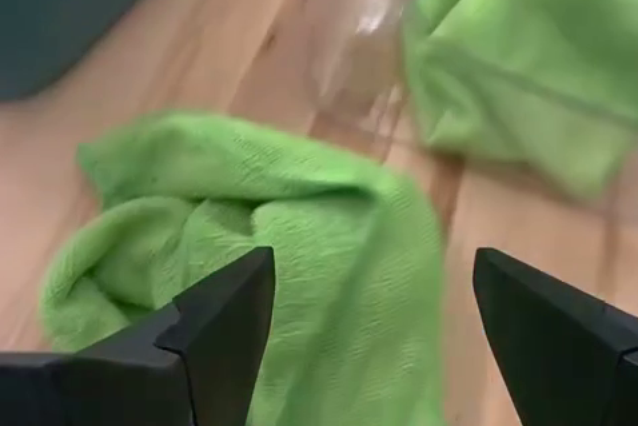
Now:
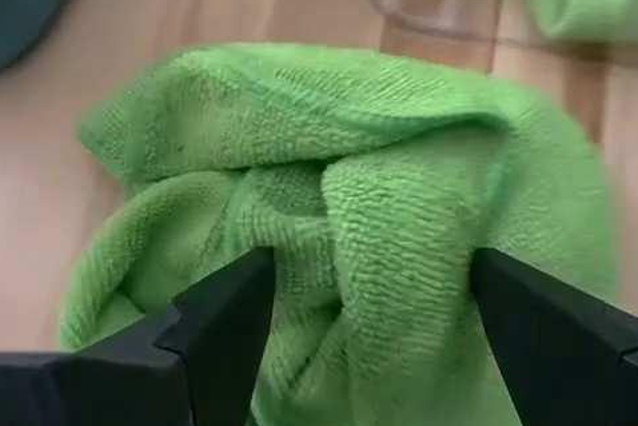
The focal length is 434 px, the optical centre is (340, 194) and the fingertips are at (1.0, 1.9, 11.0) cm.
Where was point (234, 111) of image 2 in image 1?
[200, 160]
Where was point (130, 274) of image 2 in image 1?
[98, 263]
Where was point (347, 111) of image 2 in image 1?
[276, 171]
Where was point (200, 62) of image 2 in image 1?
[186, 124]
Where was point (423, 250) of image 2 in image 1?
[316, 269]
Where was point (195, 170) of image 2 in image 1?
[163, 195]
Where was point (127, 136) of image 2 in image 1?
[116, 164]
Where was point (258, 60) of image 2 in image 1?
[222, 129]
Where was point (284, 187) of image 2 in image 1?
[227, 215]
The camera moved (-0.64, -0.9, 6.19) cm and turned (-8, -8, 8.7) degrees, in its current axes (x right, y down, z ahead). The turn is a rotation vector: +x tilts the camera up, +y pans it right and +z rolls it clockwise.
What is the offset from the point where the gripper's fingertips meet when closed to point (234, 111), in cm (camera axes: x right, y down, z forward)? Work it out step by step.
In image 1: (200, 160)
Lens distortion: small
Without the rotation = (200, 160) rotated by (8, 8, -8.7) degrees = (255, 117)
Disparity in x = 255 - 234 = 21 px
Pixels from centre = 255 - 340 = -85 px
Depth = (focal length × move right - pixels from centre × move ahead) / disparity = (434 × (-0.64) - (-85) × 6.19) / 21 = (-277.76 - (-526.15)) / 21 = 248.39 / 21 = 11.8 cm
Right of the camera = (x - centre x) × depth / focal length = (234 - 340) × 11.8 / 434 = -2.9 cm
Down from the camera = (y - centre y) × depth / focal length = (111 - 194) × 11.8 / 434 = -2.3 cm
From the fingertips = (right, down, depth) - fingertips = (-2.9, -2.3, 11.8) - (1.0, 1.9, 11.0) = (-3.9, -4.2, 0.8) cm
Between the fingers? no
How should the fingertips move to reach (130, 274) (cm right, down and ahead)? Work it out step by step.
In image 1: (98, 263)
Lens distortion: small
Without the rotation = (98, 263) rotated by (8, 8, -8.7) degrees = (183, 228)
Disparity in x = 183 - 130 = 53 px
Pixels from centre = 183 - 340 = -157 px
Depth = (focal length × move right - pixels from centre × move ahead) / disparity = (434 × (-0.64) - (-157) × 6.19) / 53 = (-277.76 - (-971.83)) / 53 = 694.07 / 53 = 13.1 cm
Right of the camera = (x - centre x) × depth / focal length = (130 - 340) × 13.1 / 434 = -6.3 cm
Down from the camera = (y - centre y) × depth / focal length = (274 - 194) × 13.1 / 434 = 2.4 cm
From the fingertips = (right, down, depth) - fingertips = (-6.3, 2.4, 13.1) - (1.0, 1.9, 11.0) = (-7.3, 0.5, 2.1) cm
Between the fingers? no
